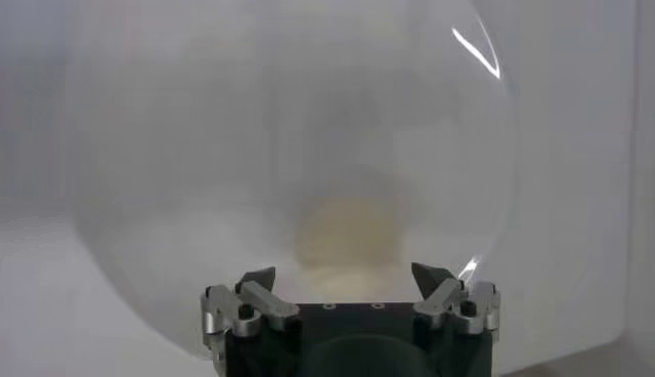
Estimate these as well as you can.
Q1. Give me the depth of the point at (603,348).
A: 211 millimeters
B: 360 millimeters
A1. B: 360 millimeters

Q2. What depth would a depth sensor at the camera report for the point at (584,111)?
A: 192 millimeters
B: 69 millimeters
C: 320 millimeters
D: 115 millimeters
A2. C: 320 millimeters

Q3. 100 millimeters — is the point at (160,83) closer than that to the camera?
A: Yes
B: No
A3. B: No

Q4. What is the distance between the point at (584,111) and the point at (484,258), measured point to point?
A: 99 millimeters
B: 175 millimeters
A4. B: 175 millimeters

